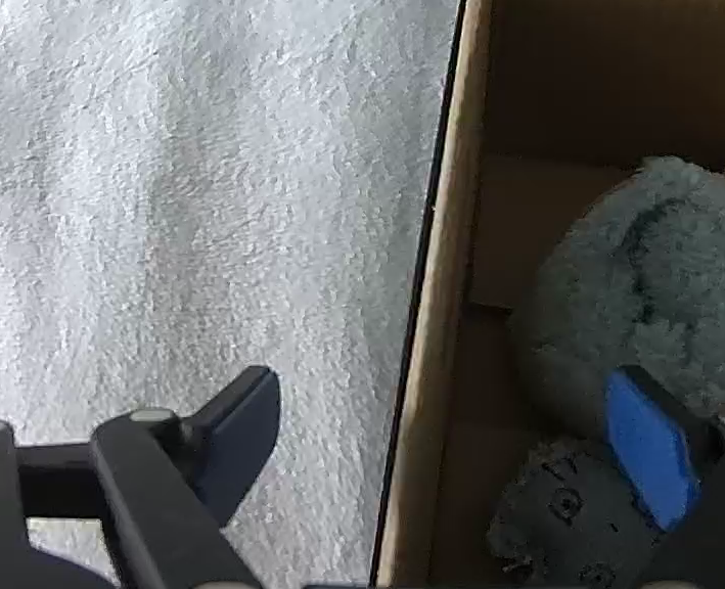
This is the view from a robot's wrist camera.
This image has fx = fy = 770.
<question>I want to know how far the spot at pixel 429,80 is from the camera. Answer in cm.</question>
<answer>I'd say 32.4 cm.</answer>
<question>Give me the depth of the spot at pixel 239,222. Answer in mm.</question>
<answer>Approximately 304 mm.</answer>
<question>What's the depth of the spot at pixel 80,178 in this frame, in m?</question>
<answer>Looks like 0.326 m.</answer>
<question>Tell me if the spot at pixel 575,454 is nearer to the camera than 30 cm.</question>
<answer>yep</answer>
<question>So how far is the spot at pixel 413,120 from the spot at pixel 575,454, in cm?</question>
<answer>Somewhere around 16.1 cm.</answer>
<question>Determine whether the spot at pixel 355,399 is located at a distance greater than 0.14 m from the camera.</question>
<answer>yep</answer>
